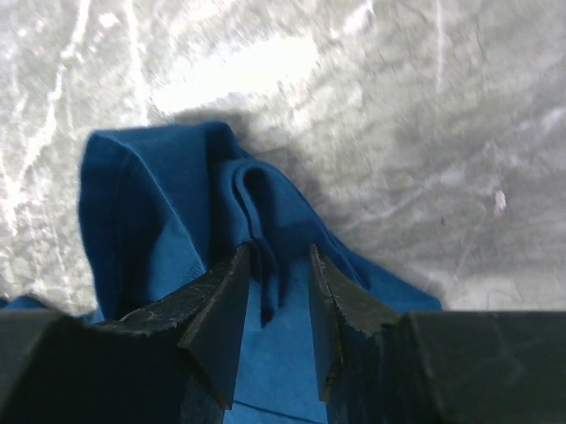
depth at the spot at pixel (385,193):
14 cm
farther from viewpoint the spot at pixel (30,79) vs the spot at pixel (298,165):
The spot at pixel (30,79)
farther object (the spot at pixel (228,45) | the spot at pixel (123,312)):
The spot at pixel (123,312)
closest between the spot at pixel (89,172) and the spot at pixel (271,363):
The spot at pixel (89,172)
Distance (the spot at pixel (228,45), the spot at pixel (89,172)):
8 cm
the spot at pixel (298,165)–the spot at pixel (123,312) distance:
11 cm
